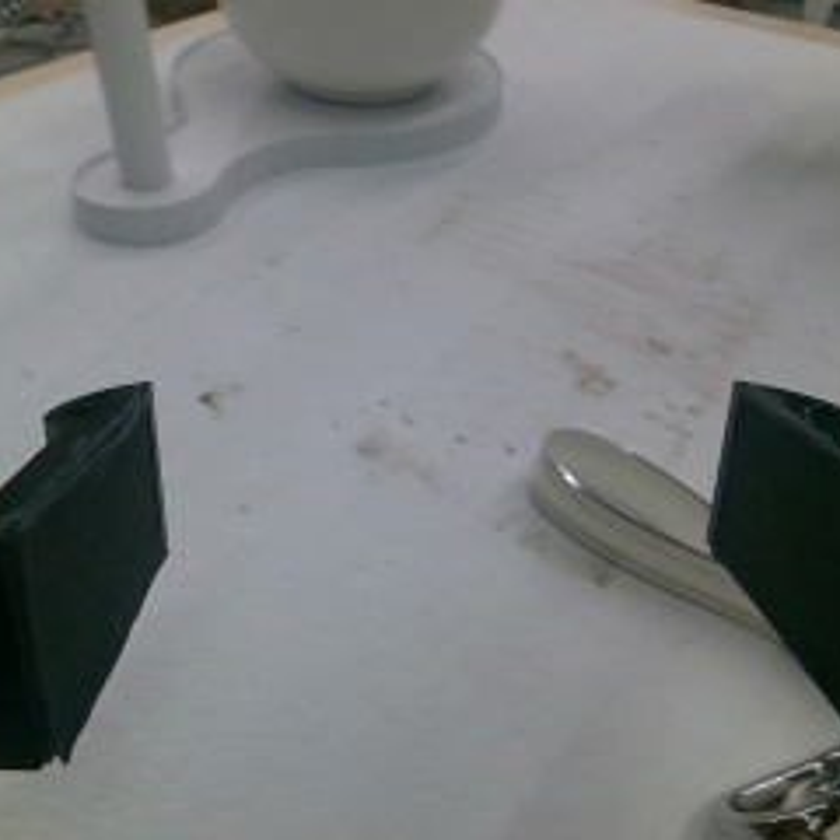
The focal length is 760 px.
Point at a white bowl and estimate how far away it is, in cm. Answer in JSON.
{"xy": [358, 50], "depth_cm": 31.5}
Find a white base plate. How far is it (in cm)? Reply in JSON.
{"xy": [253, 131], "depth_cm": 32.7}
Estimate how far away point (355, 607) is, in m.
0.18
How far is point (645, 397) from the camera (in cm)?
23.1
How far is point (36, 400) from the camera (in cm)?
22.2
